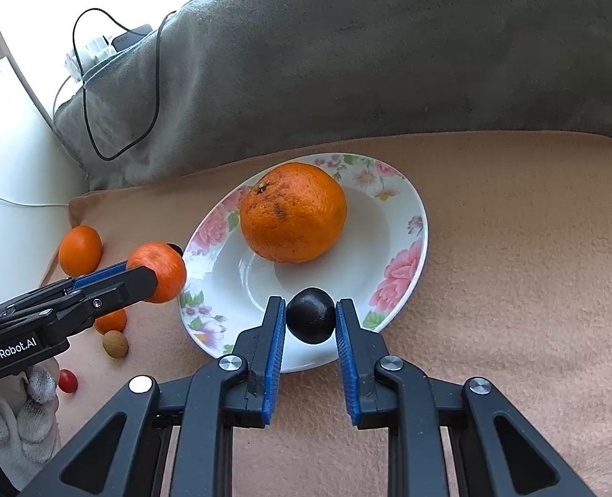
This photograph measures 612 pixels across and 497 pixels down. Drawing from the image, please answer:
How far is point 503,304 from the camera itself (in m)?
0.141

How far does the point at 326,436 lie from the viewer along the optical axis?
0.134m

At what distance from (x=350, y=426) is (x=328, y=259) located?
11.2cm

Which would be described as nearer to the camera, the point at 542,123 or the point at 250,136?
the point at 542,123

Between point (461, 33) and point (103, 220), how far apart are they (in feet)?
1.740

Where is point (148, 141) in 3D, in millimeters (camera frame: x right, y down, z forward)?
(-200, -133, 318)

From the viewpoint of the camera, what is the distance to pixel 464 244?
17.3 cm

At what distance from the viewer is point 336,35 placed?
17.8cm

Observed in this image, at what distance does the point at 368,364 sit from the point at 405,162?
0.643ft

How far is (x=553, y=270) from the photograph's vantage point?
0.445ft

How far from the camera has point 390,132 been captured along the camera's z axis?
24.8 cm

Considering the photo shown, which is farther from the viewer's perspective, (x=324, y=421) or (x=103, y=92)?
(x=103, y=92)

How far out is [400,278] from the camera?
0.150 meters

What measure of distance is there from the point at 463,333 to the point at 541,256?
7.6 centimetres

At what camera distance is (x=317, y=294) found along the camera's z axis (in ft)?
0.403

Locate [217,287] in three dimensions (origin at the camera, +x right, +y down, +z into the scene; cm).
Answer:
(-6.5, 2.9, 20.9)

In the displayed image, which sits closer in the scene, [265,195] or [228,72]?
[265,195]

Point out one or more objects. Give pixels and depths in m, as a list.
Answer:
- dark plum (310,322): 0.117 m
- orange (293,213): 0.172 m
